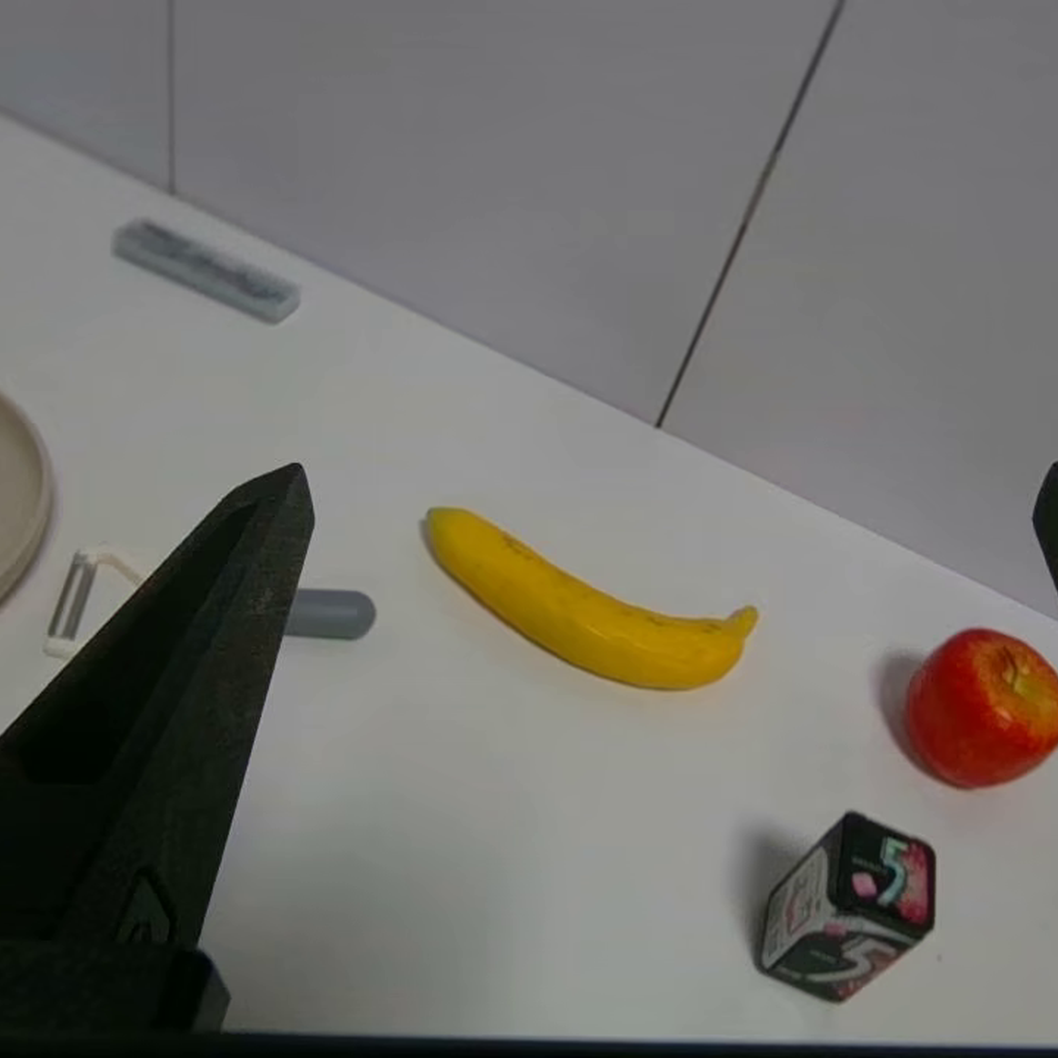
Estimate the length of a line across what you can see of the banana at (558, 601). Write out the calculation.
Actual span ≈ 17.1 cm
Endpoints: (436, 560), (735, 661)
Span in the image = √((735 − 436)² + (661 − 560)²) = 316 px
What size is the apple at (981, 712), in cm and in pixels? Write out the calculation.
Actual span ≈ 8.5 cm
Endpoints: (927, 767), (1039, 654)
Span in the image = √((1039 − 927)² + (767 − 654)²) = 159 px
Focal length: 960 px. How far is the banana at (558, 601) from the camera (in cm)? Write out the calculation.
Distance = focal length × actual span / span in the image = 960 × 17.1 / 316 = 51.9 cm
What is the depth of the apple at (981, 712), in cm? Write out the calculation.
Distance = focal length × actual span / span in the image = 960 × 8.5 / 159 = 51.3 cm
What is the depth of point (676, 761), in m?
0.492
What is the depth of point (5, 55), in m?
0.705
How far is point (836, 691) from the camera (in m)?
0.562
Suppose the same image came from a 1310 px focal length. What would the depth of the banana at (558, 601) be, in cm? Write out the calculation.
Distance = focal length × actual span / span in the image = 1310 × 17.1 / 316 = 70.9 cm
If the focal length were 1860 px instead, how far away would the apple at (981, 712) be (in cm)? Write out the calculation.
Distance = focal length × actual span / span in the image = 1860 × 8.5 / 159 = 99.4 cm
